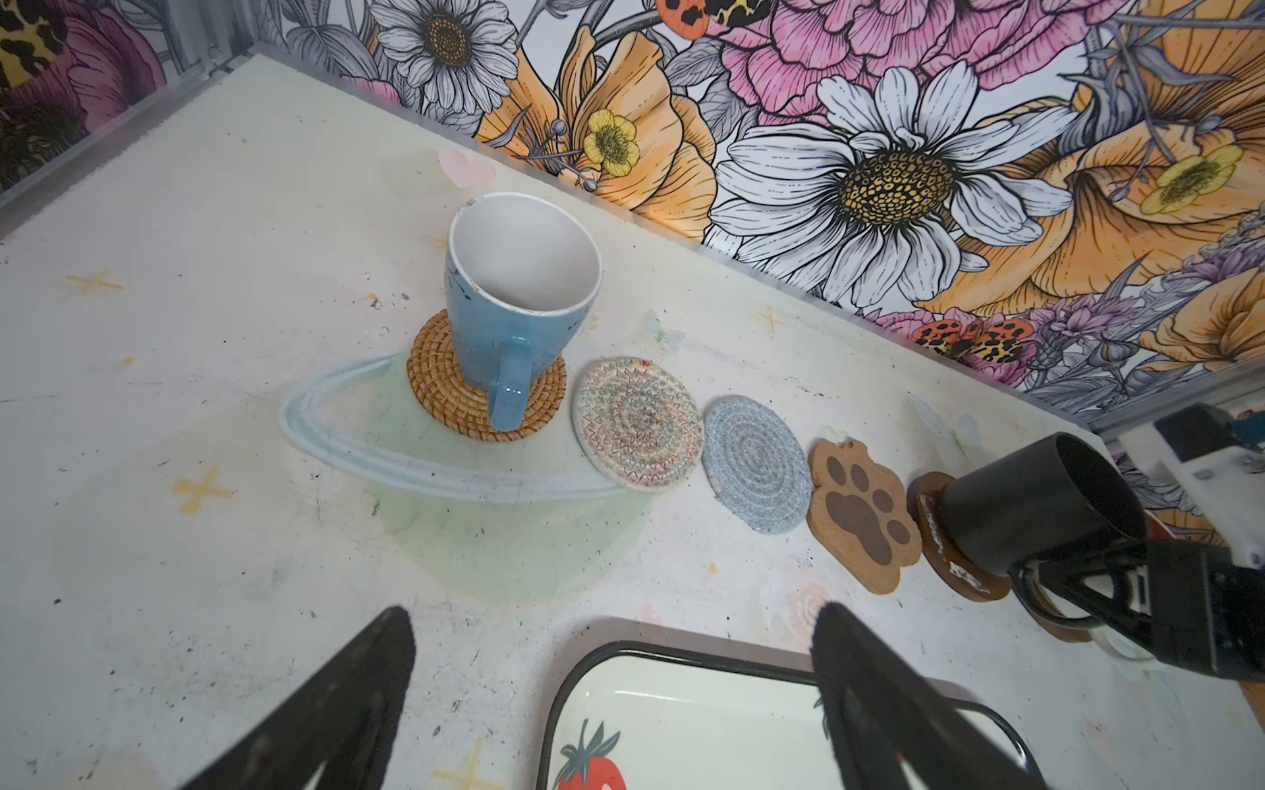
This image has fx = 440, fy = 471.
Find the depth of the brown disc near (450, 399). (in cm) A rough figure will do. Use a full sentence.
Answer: The brown disc near (450, 399) sits 29 centimetres from the camera.
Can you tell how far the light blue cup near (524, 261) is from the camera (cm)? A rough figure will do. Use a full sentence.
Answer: In this image, the depth of the light blue cup near (524, 261) is roughly 28 centimetres.
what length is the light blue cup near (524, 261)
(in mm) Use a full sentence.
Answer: The length of the light blue cup near (524, 261) is about 106 millimetres.
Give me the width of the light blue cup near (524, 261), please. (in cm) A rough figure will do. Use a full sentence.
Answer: The real width of the light blue cup near (524, 261) is roughly 7 centimetres.
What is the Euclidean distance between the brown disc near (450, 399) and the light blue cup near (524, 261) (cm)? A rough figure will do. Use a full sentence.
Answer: The light blue cup near (524, 261) lies at a distance from the brown disc near (450, 399) of about 10 centimetres.
